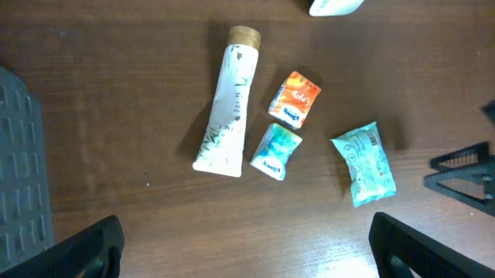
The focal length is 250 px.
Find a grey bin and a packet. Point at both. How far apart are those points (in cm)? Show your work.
Grey bin: at (26, 230), depth ≈ 26.2 cm
Packet: at (358, 145), depth ≈ 39.7 cm
Gap across the image ≈ 41.7 cm
Depth gap = 39.7 - 26.2 = 13.5 cm
Distance = √(gap across the image² + depth gap²) = √(41.7² + 13.5²) = 43.8 cm
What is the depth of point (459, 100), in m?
0.485
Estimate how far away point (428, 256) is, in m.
0.066
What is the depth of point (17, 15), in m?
0.334
